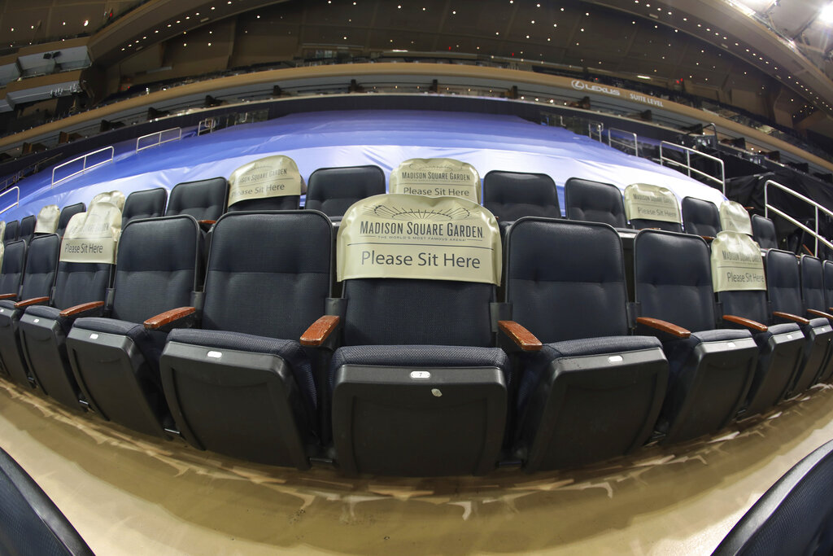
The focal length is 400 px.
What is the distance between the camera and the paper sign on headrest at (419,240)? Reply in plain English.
About 49.6 inches from the camera.

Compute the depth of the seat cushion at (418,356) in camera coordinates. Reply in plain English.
Somewhere near 37.4 inches.

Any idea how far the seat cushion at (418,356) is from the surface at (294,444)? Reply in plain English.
About 16.2 inches apart.

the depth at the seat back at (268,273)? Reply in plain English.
The camera is 53.3 inches from the seat back at (268,273).

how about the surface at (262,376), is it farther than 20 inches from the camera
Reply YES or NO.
YES

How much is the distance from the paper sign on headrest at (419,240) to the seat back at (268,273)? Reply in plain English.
Estimated: 21.1 inches.

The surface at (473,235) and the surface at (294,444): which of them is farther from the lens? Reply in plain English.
The surface at (473,235) is the more distant one.

